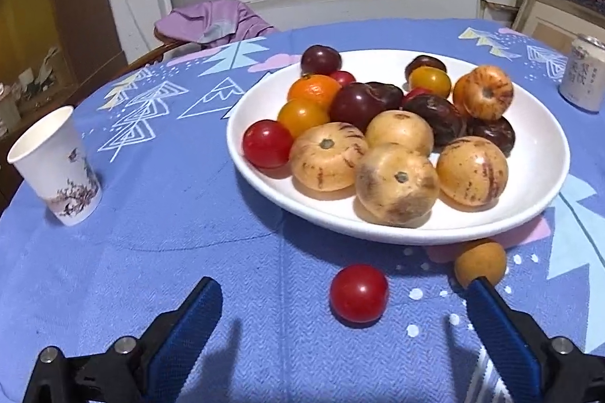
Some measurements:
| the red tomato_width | 27 millimetres |
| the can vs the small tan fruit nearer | the small tan fruit |
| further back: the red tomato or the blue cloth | the blue cloth |
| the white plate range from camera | 197 millimetres |
